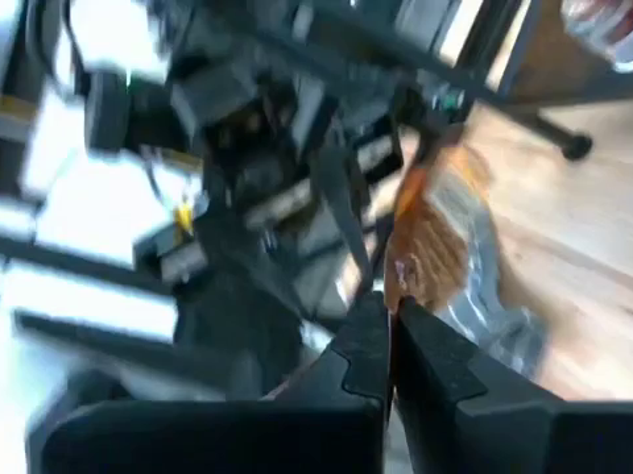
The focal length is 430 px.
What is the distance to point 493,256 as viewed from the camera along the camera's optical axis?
1.531 feet

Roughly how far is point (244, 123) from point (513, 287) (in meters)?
0.33

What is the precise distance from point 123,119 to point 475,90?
0.28 metres

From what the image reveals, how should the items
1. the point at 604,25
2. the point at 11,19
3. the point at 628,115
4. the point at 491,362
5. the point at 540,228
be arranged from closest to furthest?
the point at 491,362 < the point at 604,25 < the point at 628,115 < the point at 540,228 < the point at 11,19

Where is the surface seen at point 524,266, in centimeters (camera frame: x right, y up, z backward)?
(22.0, -3.1, -43.5)

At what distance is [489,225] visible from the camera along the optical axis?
49.7cm

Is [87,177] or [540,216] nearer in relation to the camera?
[540,216]

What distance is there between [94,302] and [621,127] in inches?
101.29

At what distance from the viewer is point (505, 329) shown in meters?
0.39

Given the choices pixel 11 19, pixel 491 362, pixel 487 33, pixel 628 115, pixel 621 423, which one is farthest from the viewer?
pixel 11 19

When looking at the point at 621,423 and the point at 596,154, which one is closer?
the point at 621,423

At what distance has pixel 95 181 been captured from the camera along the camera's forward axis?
9.096 ft

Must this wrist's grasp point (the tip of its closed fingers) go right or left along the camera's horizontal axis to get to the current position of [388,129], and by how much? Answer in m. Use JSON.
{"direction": "right", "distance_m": 0.028}

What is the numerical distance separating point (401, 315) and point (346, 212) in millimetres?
159

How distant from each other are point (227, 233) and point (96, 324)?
2.47m

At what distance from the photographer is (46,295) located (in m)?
2.35

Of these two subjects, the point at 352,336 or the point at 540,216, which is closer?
the point at 352,336

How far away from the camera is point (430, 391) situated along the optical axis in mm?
67

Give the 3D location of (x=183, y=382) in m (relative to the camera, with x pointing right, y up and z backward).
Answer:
(-0.800, -0.886, -2.651)

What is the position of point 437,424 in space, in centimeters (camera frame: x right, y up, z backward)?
(1.9, -2.9, -6.4)

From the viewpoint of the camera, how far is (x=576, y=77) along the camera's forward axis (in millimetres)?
295

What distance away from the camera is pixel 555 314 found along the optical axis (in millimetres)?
383

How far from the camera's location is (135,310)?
248.5 cm

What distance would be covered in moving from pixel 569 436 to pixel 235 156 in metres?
0.26

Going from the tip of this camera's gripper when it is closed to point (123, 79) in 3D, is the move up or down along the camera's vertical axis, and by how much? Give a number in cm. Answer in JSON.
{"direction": "up", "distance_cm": 12.2}

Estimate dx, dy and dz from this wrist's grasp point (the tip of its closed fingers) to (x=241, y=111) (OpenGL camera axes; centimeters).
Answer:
(-6.3, 9.4, -14.9)

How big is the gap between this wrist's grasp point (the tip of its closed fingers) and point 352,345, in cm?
3.5
